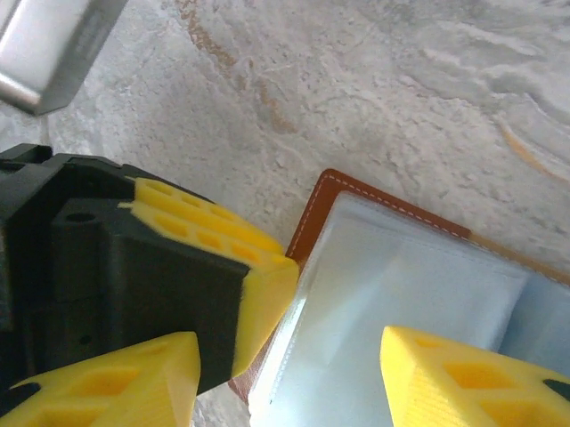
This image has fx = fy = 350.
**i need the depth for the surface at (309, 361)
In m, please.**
0.124 m

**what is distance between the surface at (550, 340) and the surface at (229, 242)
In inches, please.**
3.6 in

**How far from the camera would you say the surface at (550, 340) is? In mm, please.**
90 mm

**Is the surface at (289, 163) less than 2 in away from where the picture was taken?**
No

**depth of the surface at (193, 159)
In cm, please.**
18.4 cm

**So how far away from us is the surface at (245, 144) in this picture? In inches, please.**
6.5 in

